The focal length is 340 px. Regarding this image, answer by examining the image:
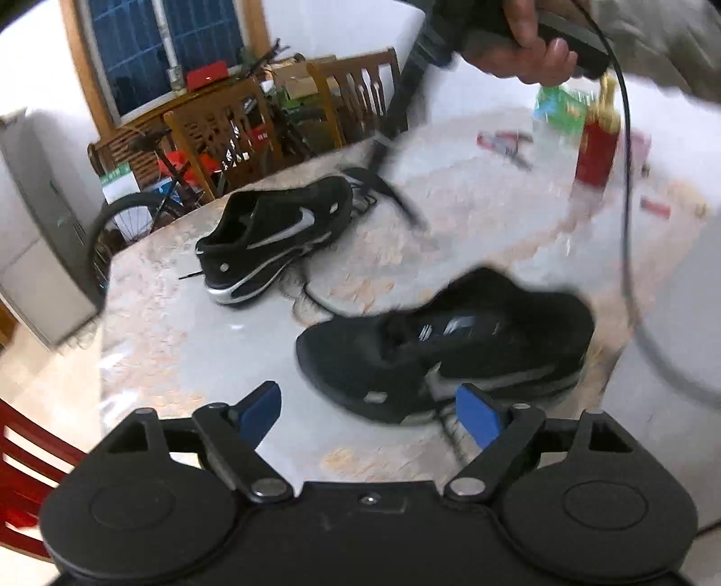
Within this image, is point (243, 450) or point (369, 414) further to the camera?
point (369, 414)

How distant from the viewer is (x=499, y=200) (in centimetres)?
55.3

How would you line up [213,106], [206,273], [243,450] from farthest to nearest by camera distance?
[213,106]
[206,273]
[243,450]

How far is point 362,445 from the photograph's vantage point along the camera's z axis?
1.006ft

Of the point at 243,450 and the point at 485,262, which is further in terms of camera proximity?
the point at 485,262

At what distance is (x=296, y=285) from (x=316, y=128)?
1.441 m

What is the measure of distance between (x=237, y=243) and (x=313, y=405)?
221mm

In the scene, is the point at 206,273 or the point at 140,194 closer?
the point at 206,273

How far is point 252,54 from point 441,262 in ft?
7.485

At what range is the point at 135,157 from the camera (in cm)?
150.8

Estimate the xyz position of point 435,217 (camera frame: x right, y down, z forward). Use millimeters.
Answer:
(109, -151, 535)

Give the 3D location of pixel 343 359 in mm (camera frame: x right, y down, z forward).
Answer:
(-24, 46, 302)

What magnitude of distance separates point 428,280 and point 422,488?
0.394 meters

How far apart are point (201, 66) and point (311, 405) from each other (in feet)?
7.888

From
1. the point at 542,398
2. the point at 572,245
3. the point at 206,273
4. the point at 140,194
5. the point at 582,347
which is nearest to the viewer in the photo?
the point at 582,347

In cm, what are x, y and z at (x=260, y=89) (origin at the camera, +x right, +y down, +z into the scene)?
(-42.5, -85.0, 104.9)

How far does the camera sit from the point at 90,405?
1.209 metres

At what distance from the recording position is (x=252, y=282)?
0.436 meters

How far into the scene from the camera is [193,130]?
109.8cm

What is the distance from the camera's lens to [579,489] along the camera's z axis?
5.1 cm

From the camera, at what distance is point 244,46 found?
5.487ft

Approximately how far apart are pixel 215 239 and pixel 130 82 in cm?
221.5

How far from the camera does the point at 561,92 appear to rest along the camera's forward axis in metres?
0.726
